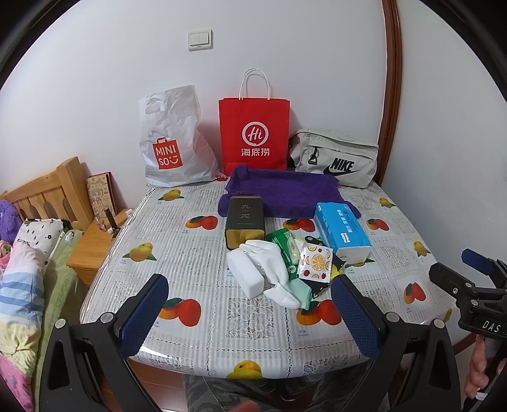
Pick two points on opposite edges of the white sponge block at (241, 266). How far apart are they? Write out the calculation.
True span: about 8.8 cm
Endpoints: (232, 251), (259, 294)
Span in pixels = sqrt((259 - 232)^2 + (294 - 251)^2) = 51 px
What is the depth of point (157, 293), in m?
0.092
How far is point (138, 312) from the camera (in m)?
0.071
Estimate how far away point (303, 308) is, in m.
0.303
